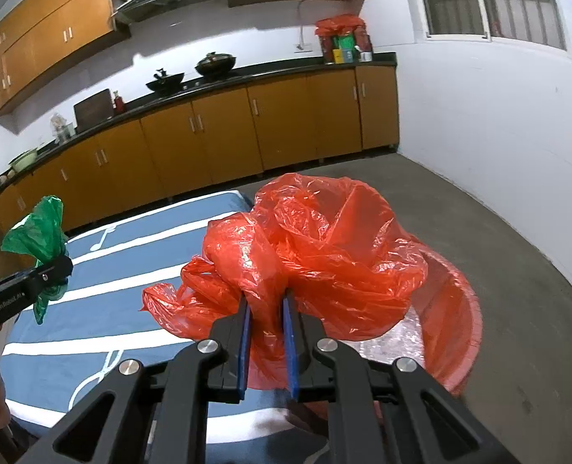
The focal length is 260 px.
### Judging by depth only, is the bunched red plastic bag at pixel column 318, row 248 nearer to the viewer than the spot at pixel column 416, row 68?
yes

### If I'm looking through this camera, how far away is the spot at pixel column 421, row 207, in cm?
131.2 centimetres

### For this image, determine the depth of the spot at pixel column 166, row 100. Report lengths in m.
1.409 metres

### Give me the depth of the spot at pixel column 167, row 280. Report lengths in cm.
37.3 centimetres

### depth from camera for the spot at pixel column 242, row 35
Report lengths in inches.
67.1 inches

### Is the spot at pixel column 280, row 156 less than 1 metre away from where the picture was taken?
no

